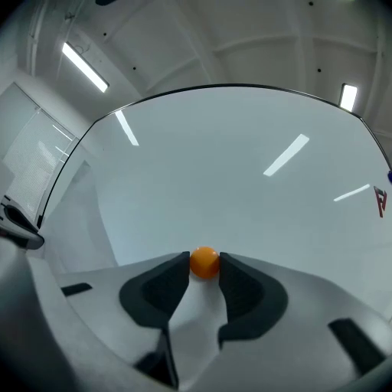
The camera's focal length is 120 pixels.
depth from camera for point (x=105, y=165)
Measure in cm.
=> I'd say 22.8 cm.
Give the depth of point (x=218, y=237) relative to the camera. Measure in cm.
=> Approximately 11.1 cm.
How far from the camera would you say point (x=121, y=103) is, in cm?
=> Maybe 221.9 cm.
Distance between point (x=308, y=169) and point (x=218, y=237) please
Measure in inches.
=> Around 5.8 in, point to point.
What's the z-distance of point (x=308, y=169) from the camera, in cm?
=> Around 11.3 cm.
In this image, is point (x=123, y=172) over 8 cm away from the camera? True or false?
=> True.
